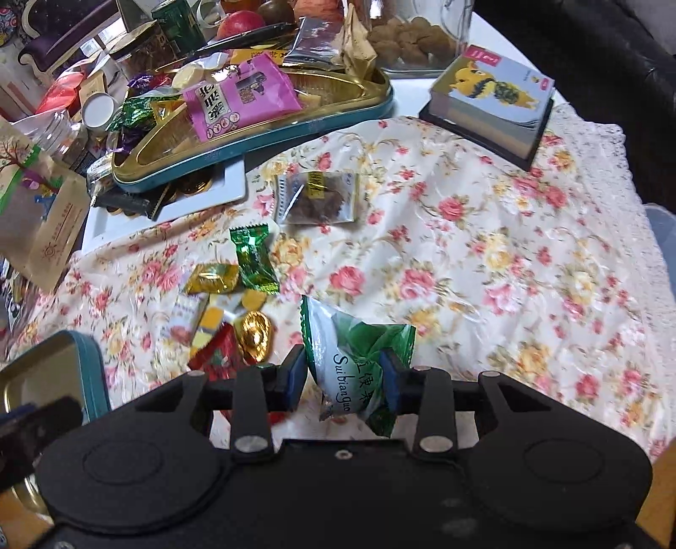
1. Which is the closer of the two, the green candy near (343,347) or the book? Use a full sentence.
Of the two, the green candy near (343,347) and the book, the one nearest the camera is the green candy.
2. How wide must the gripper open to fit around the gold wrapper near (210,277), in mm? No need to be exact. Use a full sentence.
The span of the gold wrapper near (210,277) from edge to edge is 24 millimetres.
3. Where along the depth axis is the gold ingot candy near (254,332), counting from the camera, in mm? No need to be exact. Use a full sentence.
Seen from the camera, the gold ingot candy near (254,332) lies at a depth of 221 millimetres.
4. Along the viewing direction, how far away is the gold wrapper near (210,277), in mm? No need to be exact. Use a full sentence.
The depth of the gold wrapper near (210,277) is 232 millimetres.
